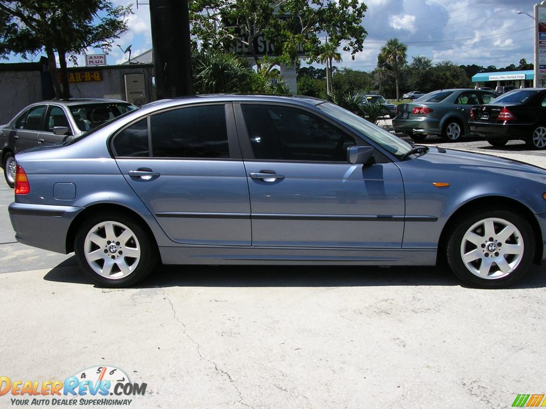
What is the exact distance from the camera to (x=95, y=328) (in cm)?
412

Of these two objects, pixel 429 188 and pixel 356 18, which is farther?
pixel 356 18

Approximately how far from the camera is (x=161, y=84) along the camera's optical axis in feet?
27.1

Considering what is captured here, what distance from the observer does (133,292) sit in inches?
190

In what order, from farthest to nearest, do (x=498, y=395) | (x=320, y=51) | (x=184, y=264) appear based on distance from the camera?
1. (x=320, y=51)
2. (x=184, y=264)
3. (x=498, y=395)

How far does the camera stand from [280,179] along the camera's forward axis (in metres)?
4.60

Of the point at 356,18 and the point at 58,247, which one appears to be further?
the point at 356,18

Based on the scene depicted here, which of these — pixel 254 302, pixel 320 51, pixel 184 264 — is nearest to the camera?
pixel 254 302

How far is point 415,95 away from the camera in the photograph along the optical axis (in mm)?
71326

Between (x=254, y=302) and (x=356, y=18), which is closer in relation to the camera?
(x=254, y=302)

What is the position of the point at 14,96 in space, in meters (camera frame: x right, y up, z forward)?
(-9.10, 3.81, 20.12)

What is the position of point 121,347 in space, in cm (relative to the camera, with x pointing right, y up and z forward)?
(-101, -96, 381)

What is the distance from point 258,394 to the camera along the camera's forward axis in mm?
3177

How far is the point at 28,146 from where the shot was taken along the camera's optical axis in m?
9.75

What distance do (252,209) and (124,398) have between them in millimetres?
1896

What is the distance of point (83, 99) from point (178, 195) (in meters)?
5.99

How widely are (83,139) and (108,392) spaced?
2.49m

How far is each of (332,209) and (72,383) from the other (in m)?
2.29

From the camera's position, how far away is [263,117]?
480 cm

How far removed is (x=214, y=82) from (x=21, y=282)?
1304 cm

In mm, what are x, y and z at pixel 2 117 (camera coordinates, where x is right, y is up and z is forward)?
(-9468, 3054, 19990)

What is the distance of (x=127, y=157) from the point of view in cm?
483

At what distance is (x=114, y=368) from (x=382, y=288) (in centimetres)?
227
